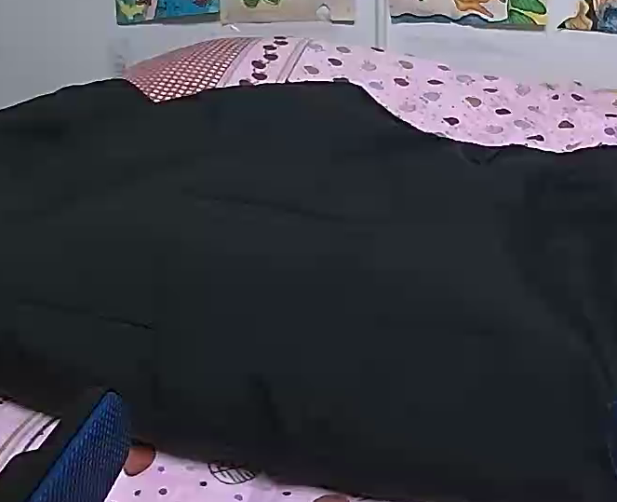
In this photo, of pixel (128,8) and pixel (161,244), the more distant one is pixel (128,8).
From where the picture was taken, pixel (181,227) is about 25.0cm away.
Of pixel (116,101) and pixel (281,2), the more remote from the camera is pixel (281,2).
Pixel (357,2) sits 88.5cm from the camera.
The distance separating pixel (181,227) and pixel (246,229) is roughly 2.9cm.
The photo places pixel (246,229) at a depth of 24.8cm.
